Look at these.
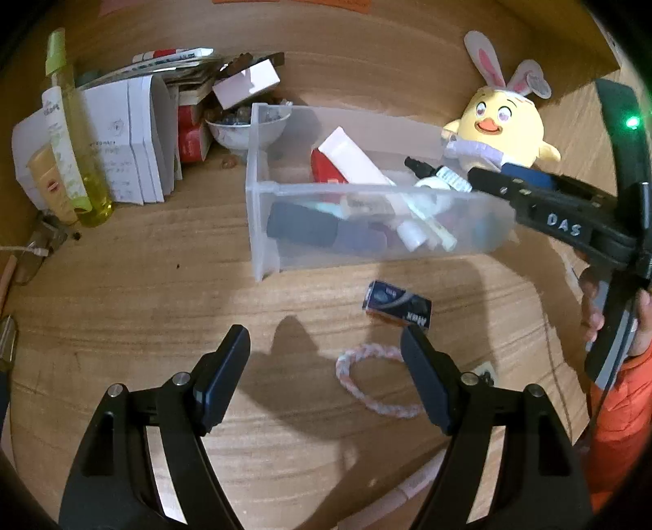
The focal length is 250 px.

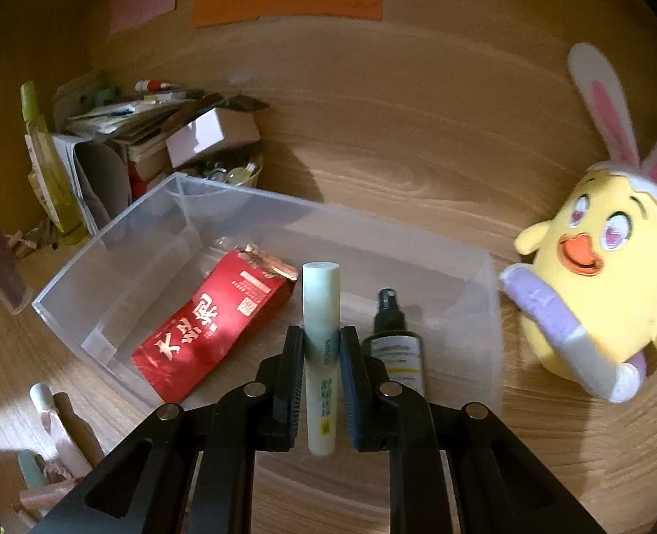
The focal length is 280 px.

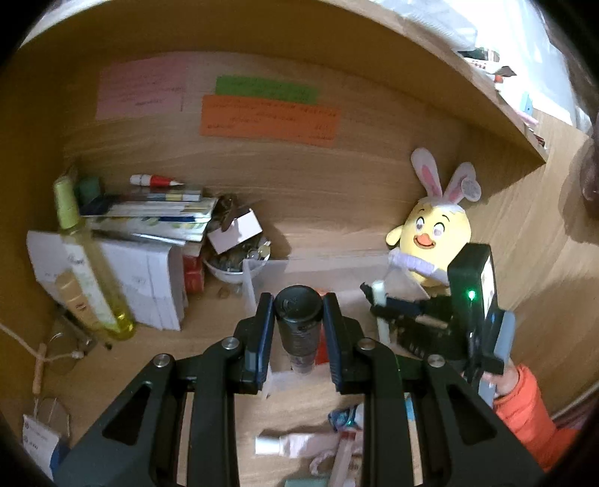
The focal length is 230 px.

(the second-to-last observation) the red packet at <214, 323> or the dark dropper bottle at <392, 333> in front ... dark dropper bottle
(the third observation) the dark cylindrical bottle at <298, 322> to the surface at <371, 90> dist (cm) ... 36.6
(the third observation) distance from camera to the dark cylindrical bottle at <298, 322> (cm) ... 10.5
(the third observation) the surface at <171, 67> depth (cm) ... 20.7
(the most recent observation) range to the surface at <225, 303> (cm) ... 32.4
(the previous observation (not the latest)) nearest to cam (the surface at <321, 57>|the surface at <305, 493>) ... surface at <305, 493>
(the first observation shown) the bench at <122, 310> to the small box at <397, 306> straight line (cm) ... 20.1
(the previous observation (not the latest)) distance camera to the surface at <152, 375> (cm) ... 15.5
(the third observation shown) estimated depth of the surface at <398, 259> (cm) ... 41.5
